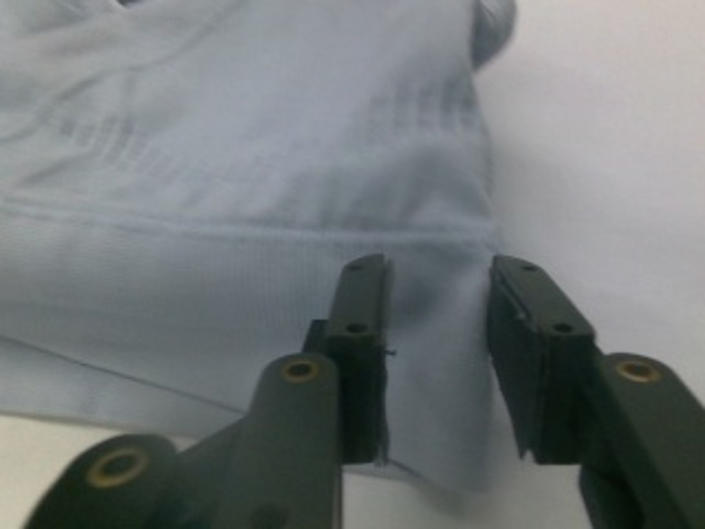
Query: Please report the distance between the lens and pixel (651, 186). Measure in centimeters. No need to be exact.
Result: 15 cm or so.
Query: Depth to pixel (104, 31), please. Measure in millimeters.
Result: Roughly 236 mm.
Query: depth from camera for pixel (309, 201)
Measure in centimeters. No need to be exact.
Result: Pixel (309, 201) sits about 12 cm away.
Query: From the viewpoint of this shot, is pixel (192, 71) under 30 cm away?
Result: Yes.
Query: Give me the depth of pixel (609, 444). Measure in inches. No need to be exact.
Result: Maybe 2 in.
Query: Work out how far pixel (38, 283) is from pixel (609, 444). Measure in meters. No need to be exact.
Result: 0.13 m or so.
